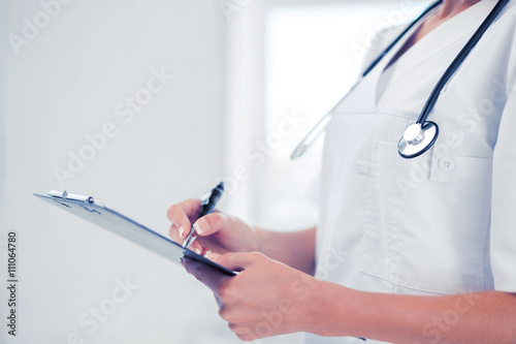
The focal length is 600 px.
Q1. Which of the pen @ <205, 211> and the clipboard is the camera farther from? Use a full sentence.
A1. Between the pen @ <205, 211> and the clipboard, the greater distance from the camera belongs to the pen.

